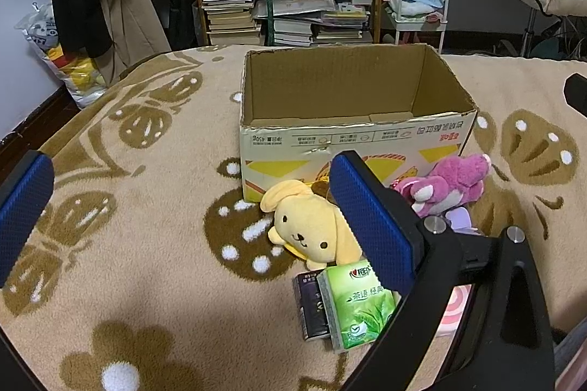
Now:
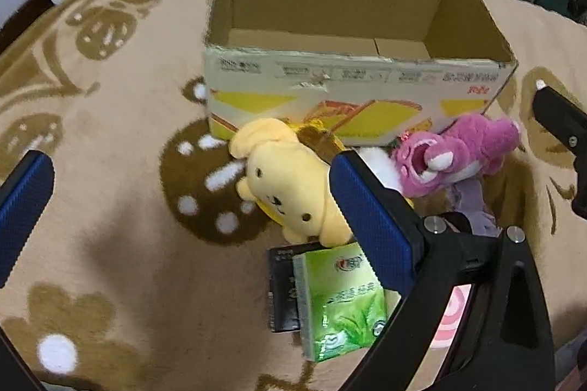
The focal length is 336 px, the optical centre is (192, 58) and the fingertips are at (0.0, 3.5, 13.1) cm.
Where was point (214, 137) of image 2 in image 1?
[247, 201]
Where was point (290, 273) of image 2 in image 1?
[316, 290]
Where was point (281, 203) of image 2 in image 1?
[304, 238]
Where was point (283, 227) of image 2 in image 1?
[307, 260]
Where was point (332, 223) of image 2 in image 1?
[344, 247]
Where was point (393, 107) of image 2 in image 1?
[382, 160]
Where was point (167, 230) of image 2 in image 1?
[214, 272]
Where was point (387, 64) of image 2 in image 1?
[371, 127]
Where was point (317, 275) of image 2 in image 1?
[336, 283]
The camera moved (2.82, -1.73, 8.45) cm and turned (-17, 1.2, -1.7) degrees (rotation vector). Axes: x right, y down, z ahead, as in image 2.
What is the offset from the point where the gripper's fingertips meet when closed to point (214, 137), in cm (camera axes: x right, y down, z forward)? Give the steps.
Same point in image 1: (247, 201)
Lens distortion: too large to triangulate
Estimated depth ≈ 28.0 cm
Right of the camera = (x − centre x) × depth / focal length = (214 − 192) × 28.0 / 336 = 1.8 cm
Down from the camera = (y − centre y) × depth / focal length = (137 − 58) × 28.0 / 336 = 6.6 cm
From the fingertips = (right, down, depth) − fingertips = (1.8, 6.6, 28.0) − (0.0, 3.5, 13.1) = (1.8, 3.1, 14.9) cm
Between the fingers? no
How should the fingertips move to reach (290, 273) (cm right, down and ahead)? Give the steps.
Same point in image 1: (316, 290)
Lens distortion: too large to triangulate
Estimated depth ≈ 18.1 cm
Right of the camera ≈ 6.5 cm
Down from the camera ≈ 14.2 cm
From the fingertips = (right, down, depth) − fingertips = (6.5, 14.2, 18.1) − (0.0, 3.5, 13.1) = (6.5, 10.7, 5.0) cm
Between the fingers? no
